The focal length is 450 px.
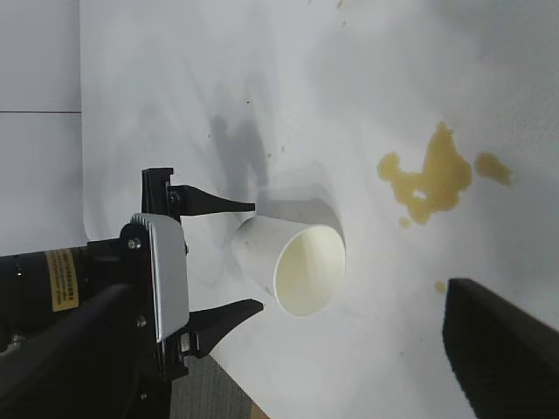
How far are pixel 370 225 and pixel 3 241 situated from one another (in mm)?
752

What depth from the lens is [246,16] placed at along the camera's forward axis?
0.416 metres

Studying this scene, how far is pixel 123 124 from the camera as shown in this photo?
65.4 cm

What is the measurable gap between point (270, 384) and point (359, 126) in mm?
278

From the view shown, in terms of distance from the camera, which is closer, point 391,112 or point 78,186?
point 391,112

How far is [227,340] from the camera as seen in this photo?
19.92 inches

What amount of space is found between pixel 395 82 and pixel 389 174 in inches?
2.46

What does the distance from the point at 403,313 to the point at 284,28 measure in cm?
24.9

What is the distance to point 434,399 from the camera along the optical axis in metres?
0.311

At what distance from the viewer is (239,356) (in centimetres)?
49.0

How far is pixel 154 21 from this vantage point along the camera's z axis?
547mm

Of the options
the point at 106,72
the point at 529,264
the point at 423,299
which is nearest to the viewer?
the point at 529,264

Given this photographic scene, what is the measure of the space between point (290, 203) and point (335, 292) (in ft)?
0.287

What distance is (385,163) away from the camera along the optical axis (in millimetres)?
318

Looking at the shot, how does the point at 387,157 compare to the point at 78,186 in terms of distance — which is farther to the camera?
the point at 78,186

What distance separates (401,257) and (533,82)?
0.450 ft

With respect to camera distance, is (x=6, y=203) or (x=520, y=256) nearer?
(x=520, y=256)

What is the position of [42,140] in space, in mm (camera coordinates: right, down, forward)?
(-423, -105, 796)

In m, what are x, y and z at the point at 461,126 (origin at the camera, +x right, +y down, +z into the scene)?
(0.109, -0.045, 0.274)

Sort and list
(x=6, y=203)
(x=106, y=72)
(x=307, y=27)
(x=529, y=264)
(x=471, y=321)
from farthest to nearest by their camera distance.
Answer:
(x=6, y=203) → (x=106, y=72) → (x=307, y=27) → (x=529, y=264) → (x=471, y=321)

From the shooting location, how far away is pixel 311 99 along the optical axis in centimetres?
36.5

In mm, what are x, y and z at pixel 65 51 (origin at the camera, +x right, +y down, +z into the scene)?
(-368, -251, 766)

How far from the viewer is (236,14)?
1.399 ft
